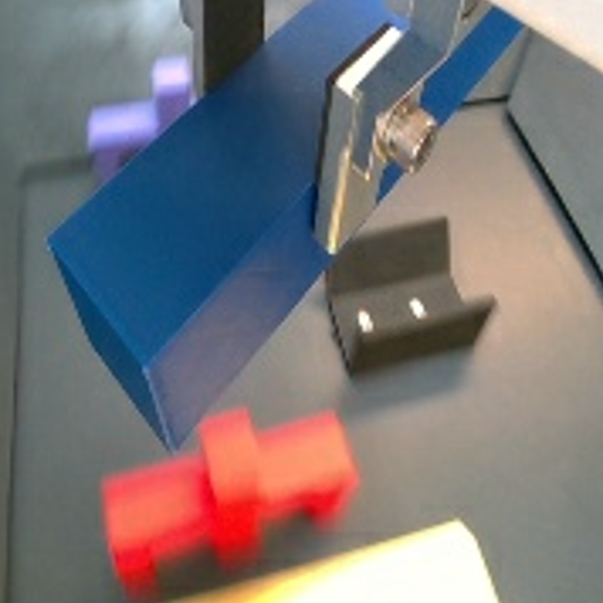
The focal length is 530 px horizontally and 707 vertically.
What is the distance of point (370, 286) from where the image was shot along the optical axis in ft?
1.618

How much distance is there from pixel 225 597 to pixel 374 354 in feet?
0.628

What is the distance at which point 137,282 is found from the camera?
13.0 centimetres

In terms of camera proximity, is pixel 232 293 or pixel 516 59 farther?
pixel 516 59

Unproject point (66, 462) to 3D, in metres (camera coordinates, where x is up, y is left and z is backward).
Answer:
(-0.093, 0.180, -0.394)

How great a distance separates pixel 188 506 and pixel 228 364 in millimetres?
190

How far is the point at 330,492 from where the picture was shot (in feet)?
1.197

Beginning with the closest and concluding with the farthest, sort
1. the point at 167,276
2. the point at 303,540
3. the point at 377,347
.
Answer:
the point at 167,276 → the point at 303,540 → the point at 377,347

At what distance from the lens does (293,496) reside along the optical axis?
1.121 feet

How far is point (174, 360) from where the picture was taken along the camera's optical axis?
0.131 m

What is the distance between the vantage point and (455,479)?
428 mm

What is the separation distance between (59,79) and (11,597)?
361 millimetres

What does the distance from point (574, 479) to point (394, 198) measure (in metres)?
0.246

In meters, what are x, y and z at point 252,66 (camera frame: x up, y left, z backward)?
(0.057, 0.016, -0.169)

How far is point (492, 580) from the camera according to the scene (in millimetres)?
398

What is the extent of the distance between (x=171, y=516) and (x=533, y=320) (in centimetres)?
35.2

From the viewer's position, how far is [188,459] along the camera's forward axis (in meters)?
0.406

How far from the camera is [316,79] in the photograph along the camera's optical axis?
17.0 centimetres

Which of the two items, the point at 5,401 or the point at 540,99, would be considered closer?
the point at 5,401

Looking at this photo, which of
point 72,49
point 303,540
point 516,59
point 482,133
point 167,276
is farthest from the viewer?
point 516,59

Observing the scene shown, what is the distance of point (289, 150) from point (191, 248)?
0.126 ft

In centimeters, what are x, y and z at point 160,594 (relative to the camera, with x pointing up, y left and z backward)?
(-15.1, 9.7, -36.3)

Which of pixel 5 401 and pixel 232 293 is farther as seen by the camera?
pixel 5 401
